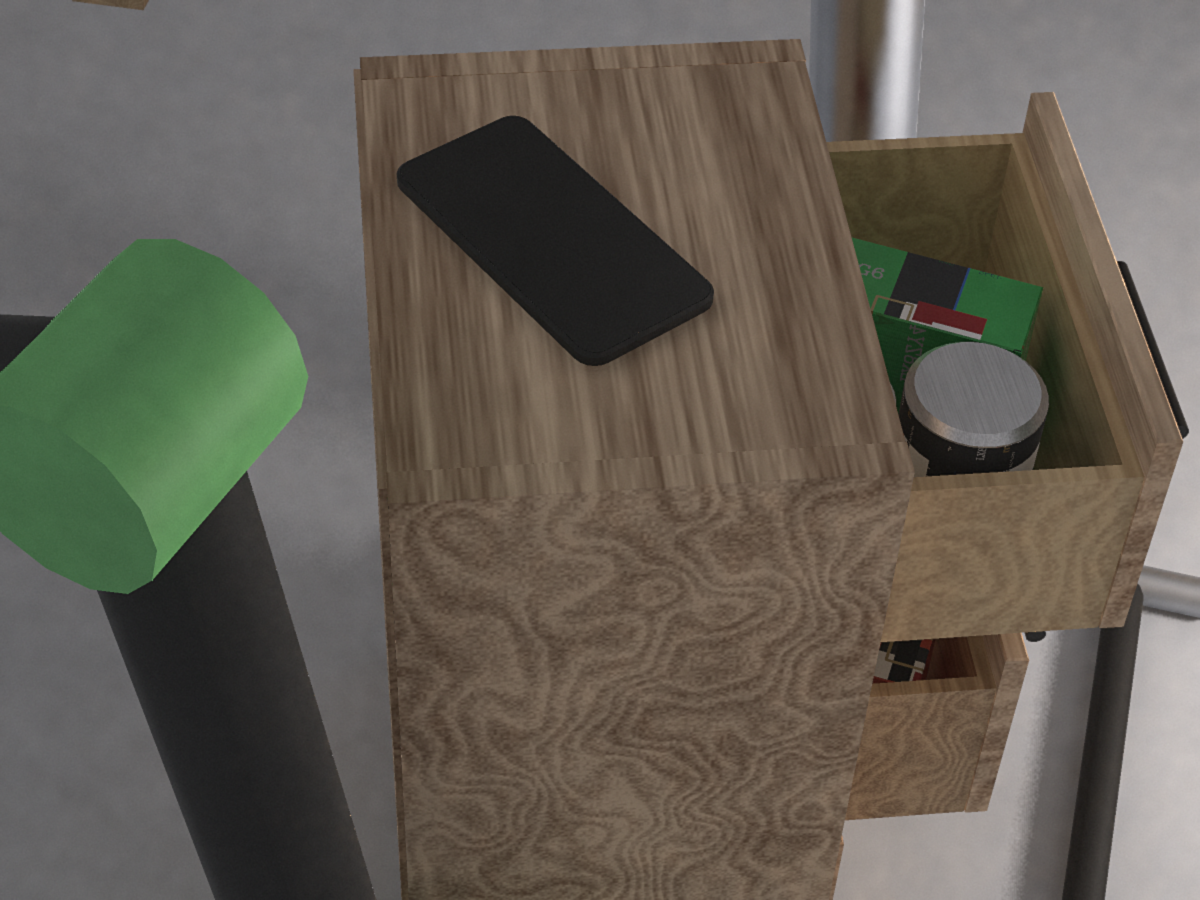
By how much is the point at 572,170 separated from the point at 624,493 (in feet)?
0.633

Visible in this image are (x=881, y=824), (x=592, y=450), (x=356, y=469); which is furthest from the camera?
(x=356, y=469)

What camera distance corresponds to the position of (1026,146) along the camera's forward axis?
1.204 m

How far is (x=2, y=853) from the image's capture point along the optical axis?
1.409 meters

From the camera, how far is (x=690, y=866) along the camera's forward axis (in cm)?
120.5

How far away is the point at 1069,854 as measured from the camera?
141.5cm

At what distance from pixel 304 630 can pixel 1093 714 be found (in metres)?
0.510

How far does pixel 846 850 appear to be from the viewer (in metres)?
1.430

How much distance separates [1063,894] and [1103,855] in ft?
0.115

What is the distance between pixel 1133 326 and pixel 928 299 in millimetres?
106

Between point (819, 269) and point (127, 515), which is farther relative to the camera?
point (819, 269)

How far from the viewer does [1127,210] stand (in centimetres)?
183.1

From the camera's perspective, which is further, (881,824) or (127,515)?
(881,824)

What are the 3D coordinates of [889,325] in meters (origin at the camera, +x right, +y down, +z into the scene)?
(0.141, -0.060, 1.136)

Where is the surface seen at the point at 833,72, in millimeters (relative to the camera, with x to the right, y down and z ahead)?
(131, -212, 1316)

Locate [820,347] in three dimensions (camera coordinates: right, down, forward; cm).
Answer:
(9.8, -4.5, 103.8)

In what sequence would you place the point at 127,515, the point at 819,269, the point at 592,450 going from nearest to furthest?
1. the point at 127,515
2. the point at 592,450
3. the point at 819,269

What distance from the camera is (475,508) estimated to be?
97.7cm

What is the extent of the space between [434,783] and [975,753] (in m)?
0.285

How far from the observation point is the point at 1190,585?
5.069 ft

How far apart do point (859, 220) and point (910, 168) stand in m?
0.042

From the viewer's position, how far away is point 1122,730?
1.470m

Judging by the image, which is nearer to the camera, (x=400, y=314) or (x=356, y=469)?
(x=400, y=314)
